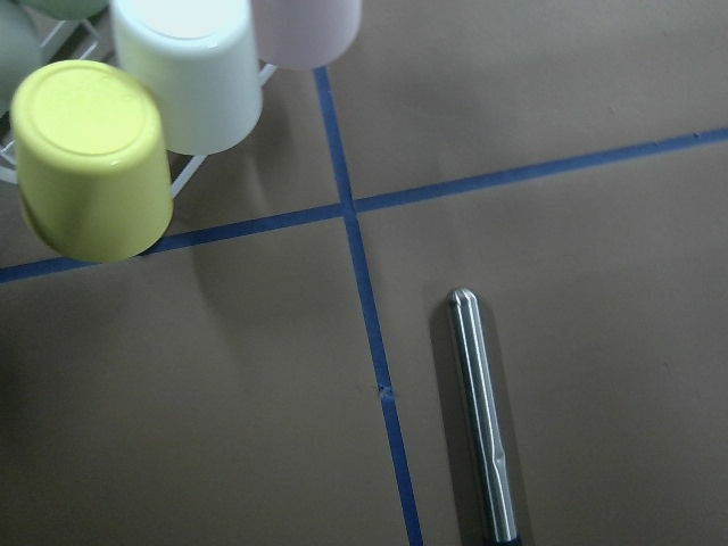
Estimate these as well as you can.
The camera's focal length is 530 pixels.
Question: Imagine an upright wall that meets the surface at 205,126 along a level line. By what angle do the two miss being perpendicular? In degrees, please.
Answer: approximately 73 degrees

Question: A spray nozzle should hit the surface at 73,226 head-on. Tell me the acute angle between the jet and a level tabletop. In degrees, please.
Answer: approximately 29 degrees

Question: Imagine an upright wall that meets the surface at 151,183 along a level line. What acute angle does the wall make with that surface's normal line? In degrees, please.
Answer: approximately 89 degrees

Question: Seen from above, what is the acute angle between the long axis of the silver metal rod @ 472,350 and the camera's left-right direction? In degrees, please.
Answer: approximately 80 degrees

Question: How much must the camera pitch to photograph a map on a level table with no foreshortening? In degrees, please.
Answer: approximately 3 degrees

